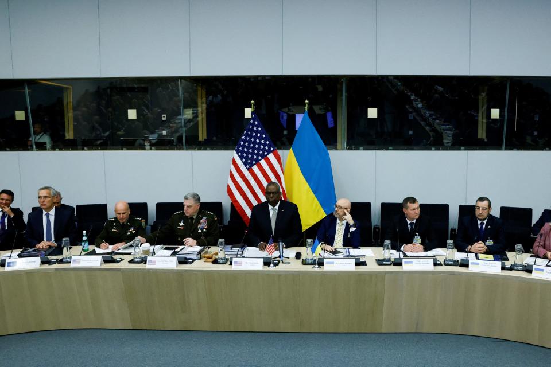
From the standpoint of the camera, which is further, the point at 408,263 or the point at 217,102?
the point at 217,102

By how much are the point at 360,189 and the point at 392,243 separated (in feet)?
6.69

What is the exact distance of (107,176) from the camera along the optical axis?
6.34m

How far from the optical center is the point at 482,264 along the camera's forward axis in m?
3.43

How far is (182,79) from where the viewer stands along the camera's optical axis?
622 centimetres

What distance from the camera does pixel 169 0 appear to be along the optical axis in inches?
237

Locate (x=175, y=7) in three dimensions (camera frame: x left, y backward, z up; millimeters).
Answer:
(1450, -6027, 2570)

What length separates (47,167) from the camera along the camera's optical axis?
6367mm

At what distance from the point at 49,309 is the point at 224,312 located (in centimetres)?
159

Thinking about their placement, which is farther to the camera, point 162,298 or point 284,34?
point 284,34

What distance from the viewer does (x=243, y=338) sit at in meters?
3.59

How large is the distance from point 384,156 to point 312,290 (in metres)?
3.17

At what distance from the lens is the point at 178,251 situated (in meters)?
4.04

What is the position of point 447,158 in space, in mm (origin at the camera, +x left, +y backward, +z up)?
(-2508, -6039, 364)

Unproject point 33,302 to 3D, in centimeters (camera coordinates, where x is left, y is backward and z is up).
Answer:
(216, -369, -106)

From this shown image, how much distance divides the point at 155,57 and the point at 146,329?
158 inches

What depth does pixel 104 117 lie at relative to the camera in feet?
21.0

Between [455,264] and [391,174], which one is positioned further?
[391,174]

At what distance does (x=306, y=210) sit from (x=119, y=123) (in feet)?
10.5

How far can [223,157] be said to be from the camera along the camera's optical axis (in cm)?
623

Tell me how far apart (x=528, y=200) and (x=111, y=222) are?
5684mm
